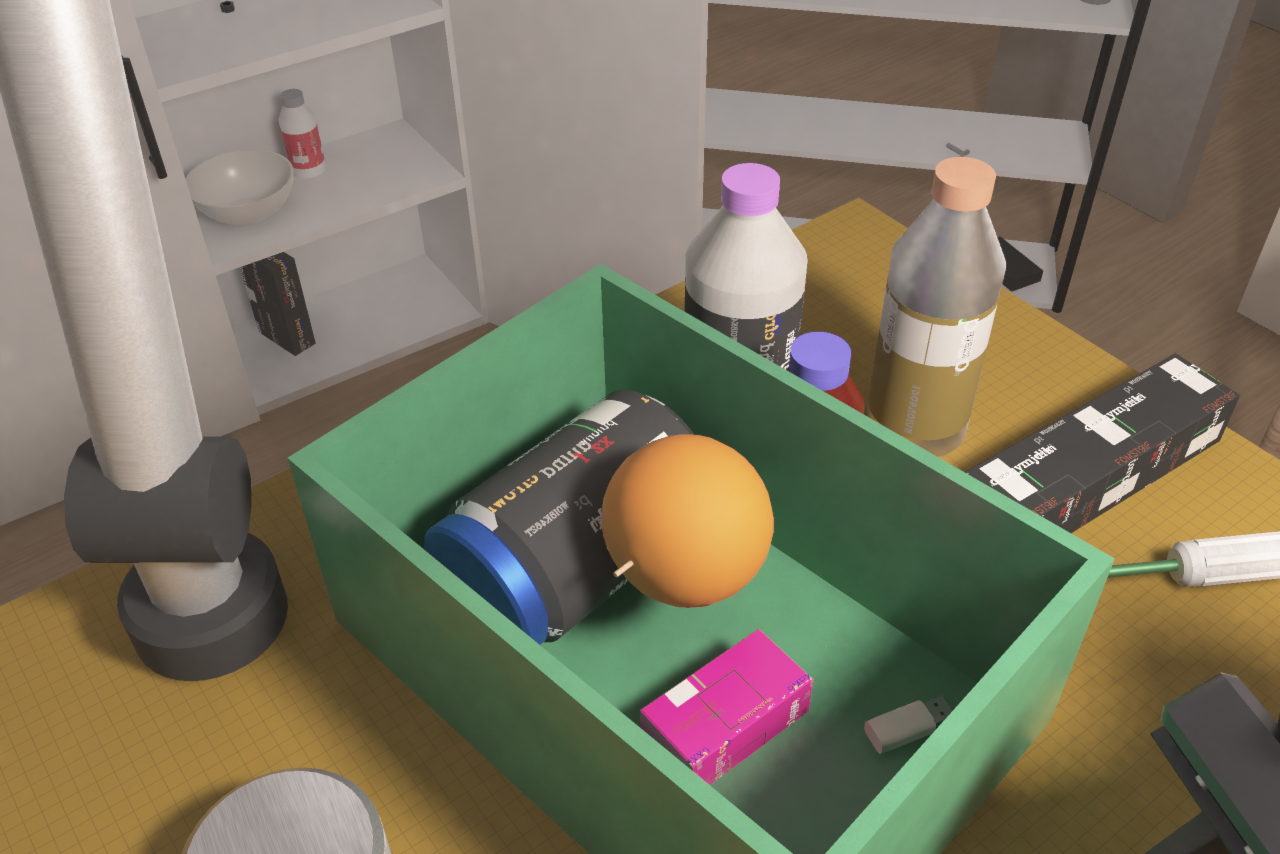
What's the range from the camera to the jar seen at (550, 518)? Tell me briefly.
About 57.5 centimeters from the camera.
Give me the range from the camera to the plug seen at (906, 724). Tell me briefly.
Its depth is about 57.3 centimeters.
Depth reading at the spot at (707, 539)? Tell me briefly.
Close to 52.6 centimeters.
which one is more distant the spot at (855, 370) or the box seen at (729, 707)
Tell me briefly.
The spot at (855, 370) is deeper.
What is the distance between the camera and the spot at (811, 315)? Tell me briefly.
Estimated at 81.4 centimeters.
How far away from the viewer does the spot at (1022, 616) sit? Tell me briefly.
I'd say 55.3 centimeters.
